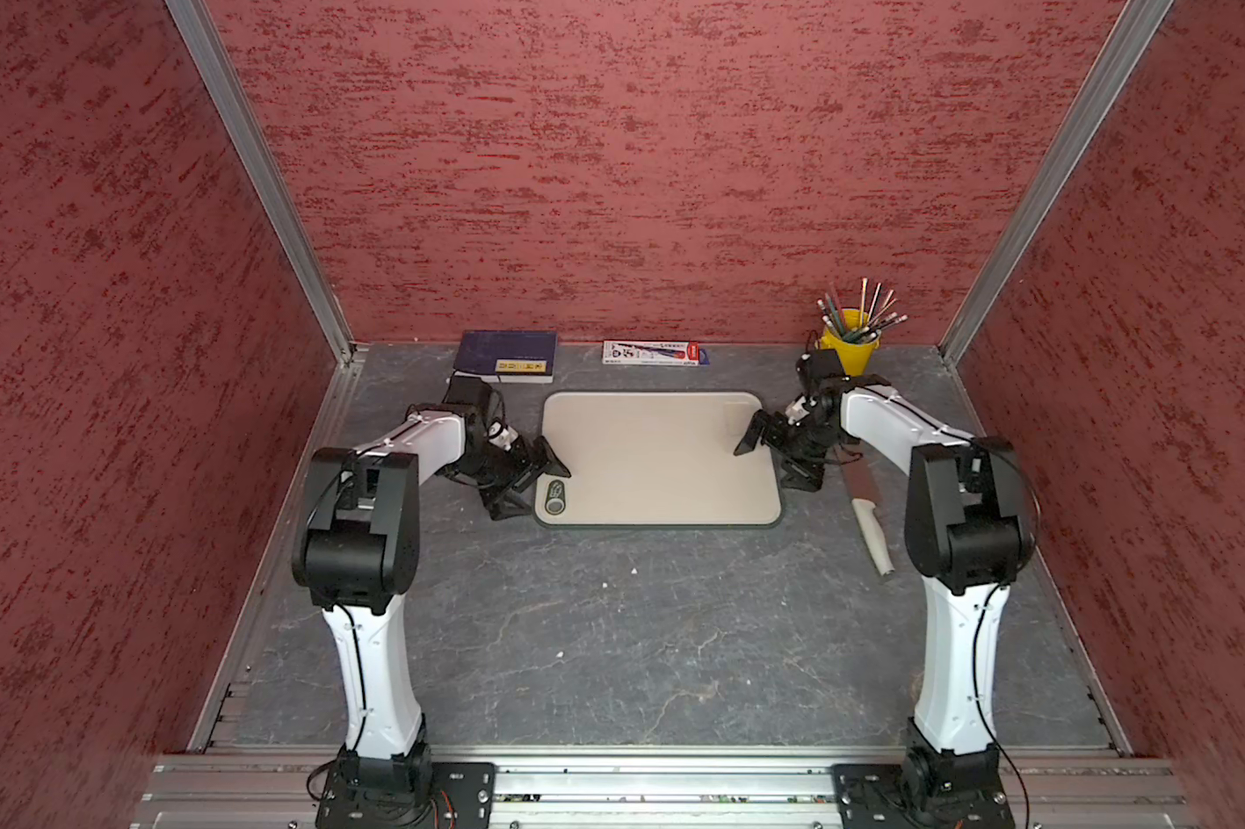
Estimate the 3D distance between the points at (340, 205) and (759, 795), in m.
1.05
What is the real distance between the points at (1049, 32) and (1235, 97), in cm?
23.4
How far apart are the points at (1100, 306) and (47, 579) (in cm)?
130.1
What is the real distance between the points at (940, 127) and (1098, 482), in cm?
55.5
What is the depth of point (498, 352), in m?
1.21
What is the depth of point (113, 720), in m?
0.70
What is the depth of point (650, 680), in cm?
84.4
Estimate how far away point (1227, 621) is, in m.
0.70
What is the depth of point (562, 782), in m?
0.77
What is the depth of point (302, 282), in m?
1.12
